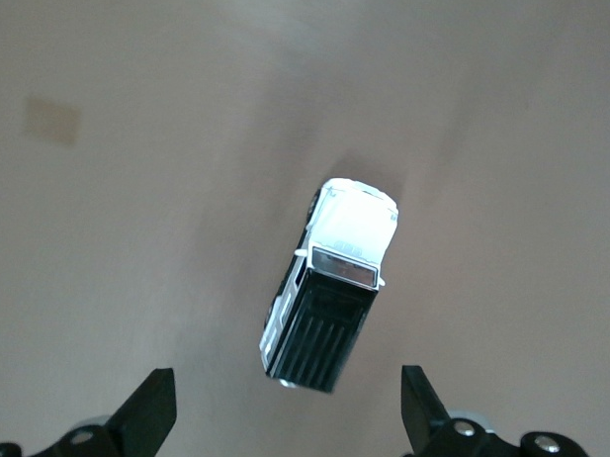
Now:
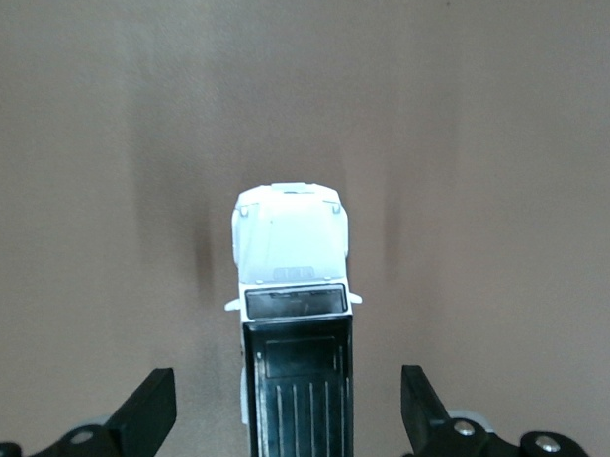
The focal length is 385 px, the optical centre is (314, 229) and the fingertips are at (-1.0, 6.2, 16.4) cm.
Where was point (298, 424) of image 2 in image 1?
[313, 345]
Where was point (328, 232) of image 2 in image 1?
[381, 230]
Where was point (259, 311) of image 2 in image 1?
[318, 263]
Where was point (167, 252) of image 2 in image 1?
[260, 195]
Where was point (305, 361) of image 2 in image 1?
[336, 308]
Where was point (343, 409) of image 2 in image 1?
[345, 348]
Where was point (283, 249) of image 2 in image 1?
[348, 229]
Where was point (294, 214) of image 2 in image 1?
[365, 208]
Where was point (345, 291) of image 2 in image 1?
[377, 274]
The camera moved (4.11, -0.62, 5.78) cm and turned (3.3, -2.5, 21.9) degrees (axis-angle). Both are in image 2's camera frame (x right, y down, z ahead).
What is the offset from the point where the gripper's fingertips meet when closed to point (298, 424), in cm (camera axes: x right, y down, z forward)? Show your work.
In image 1: (313, 345)
Lens distortion: small
Without the rotation = (313, 345) rotated by (-3.3, 2.5, -21.9) degrees = (378, 358)
Shift in x = 378 − 298 = 80 px
Pixels from centre = 378 − 314 = 64 px
Depth = (focal length × move right − pixels from centre × move ahead) ÷ shift = (385 × 4.11 − 64 × 5.78) ÷ 80 = (1582.35 − 369.92) ÷ 80 = 1212.43 ÷ 80 = 15.2 cm
Right of the camera = (x − centre x) × depth ÷ focal length = (298 − 314) × 15.2 ÷ 385 = -0.6 cm
Down from the camera = (y − centre y) × depth ÷ focal length = (424 − 229) × 15.2 ÷ 385 = 7.7 cm
From the fingertips = (right, down, depth) − fingertips = (-0.6, 7.7, 15.2) − (-1.0, 6.2, 16.4) = (0.4, 1.5, -1.2) cm
If I closed now, would that point be between the fingertips? maybe
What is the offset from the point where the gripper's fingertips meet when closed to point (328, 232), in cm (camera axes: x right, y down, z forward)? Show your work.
In image 1: (381, 230)
Lens distortion: small
Without the rotation = (381, 230) rotated by (-3.3, 2.5, -21.9) degrees = (398, 223)
Shift in x = 398 − 328 = 70 px
Pixels from centre = 398 − 314 = 84 px
Depth = (focal length × move right − pixels from centre × move ahead) ÷ shift = (385 × 4.11 − 84 × 5.78) ÷ 70 = (1582.35 − 485.52) ÷ 70 = 1096.83 ÷ 70 = 15.7 cm
Right of the camera = (x − centre x) × depth ÷ focal length = (328 − 314) × 15.7 ÷ 385 = 0.6 cm
Down from the camera = (y − centre y) × depth ÷ focal length = (232 − 229) × 15.7 ÷ 385 = 0.1 cm
From the fingertips = (right, down, depth) − fingertips = (0.6, 0.1, 15.7) − (-1.0, 6.2, 16.4) = (1.6, -6.1, -0.7) cm
If I closed now, would that point be between the fingertips? no
